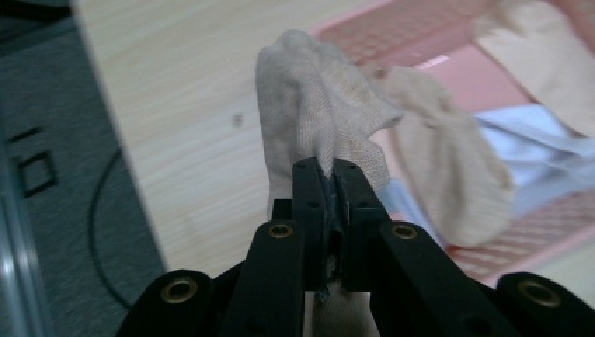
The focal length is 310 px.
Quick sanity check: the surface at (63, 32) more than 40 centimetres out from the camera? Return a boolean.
true
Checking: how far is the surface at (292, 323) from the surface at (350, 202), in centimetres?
Approximately 4.1 centimetres.
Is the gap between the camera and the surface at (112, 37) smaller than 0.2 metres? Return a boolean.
false
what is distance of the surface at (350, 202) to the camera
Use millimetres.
It's roughly 83 millimetres from the lens.
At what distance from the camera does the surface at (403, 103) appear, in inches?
Estimated at 11.0 inches.
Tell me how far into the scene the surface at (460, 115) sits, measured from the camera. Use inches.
That's 10.6 inches.
